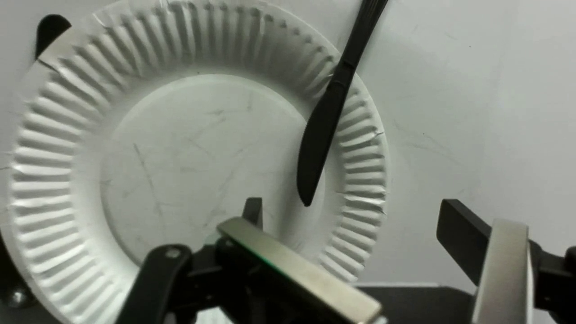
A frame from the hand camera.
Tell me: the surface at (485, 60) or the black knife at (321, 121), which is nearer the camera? black knife at (321, 121)
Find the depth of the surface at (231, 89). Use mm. 209
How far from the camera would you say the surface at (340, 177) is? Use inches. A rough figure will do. 9
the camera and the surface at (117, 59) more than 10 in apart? No.
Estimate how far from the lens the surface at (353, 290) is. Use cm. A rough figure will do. 8
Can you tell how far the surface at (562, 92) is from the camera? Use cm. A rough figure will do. 28
